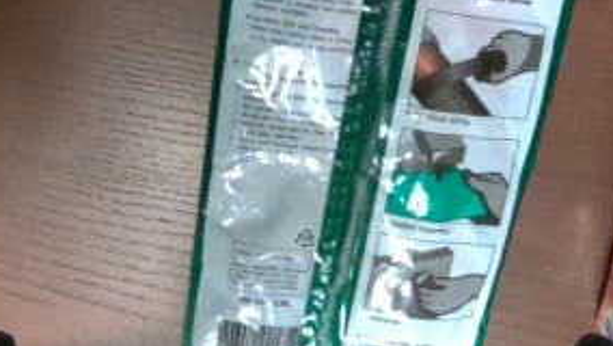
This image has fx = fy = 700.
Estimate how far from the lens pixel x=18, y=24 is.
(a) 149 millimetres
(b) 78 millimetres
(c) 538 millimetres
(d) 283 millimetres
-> (d)
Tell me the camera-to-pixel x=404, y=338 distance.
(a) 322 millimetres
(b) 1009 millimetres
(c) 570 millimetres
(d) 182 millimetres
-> (a)
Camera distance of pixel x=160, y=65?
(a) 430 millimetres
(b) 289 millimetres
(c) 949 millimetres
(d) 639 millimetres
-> (b)
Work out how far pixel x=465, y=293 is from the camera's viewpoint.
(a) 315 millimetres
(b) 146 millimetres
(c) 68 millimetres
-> (a)
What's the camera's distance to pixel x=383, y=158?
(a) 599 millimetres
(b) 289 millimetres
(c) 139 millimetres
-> (b)
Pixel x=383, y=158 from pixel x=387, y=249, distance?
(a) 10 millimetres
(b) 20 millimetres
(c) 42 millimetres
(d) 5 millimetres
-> (c)
